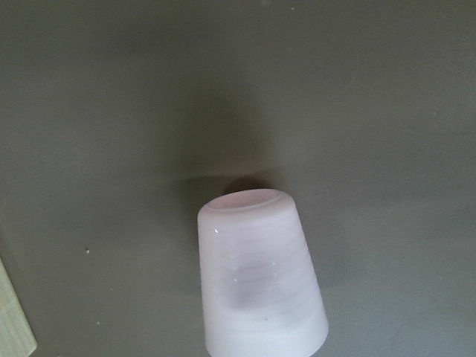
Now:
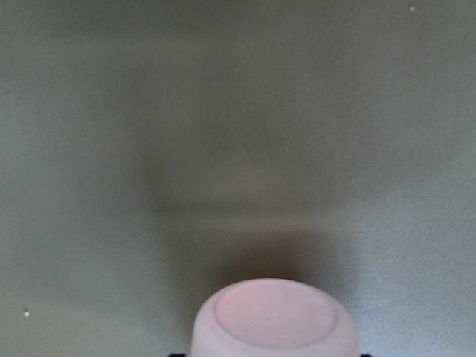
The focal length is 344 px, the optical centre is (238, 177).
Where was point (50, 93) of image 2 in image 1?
[89, 94]
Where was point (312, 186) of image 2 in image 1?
[259, 125]
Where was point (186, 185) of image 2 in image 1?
[181, 139]
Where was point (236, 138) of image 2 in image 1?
[207, 103]
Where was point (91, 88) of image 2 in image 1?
[114, 87]
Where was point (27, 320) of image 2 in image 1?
[88, 256]
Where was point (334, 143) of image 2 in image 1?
[266, 95]
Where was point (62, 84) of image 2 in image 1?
[96, 87]
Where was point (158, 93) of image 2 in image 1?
[155, 83]
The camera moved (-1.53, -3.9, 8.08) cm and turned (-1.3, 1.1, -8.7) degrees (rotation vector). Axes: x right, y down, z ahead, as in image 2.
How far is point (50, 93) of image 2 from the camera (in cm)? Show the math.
Match in image 1: (89, 94)
Lens distortion: small
With the camera's turn undone = (89, 94) rotated by (1.3, -1.1, 8.7) degrees = (95, 63)
Parallax in x = 95 - 50 = 45 px
Pixels from centre = 95 - 238 = -143 px
Depth = (focal length × move right - pixels from centre × move ahead) / parallax = (344 × (-1.53) - (-143) × 8.08) / 45 = (-526.32 - (-1155.44)) / 45 = 629.12 / 45 = 14.0 cm
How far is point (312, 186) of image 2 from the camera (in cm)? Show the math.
Match in image 1: (259, 125)
Lens distortion: small
With the camera's turn undone = (259, 125) rotated by (1.3, -1.1, 8.7) degrees = (261, 120)
Parallax in y = 120 - 186 = -66 px
Pixels from centre = 120 - 177 = -57 px
Depth = (focal length × move down - pixels from centre × move ahead) / parallax = (344 × (-3.9) - (-57) × 8.08) / (-66) = (-1341.6 - (-460.56)) / (-66) = -881.04 / (-66) = 13.3 cm
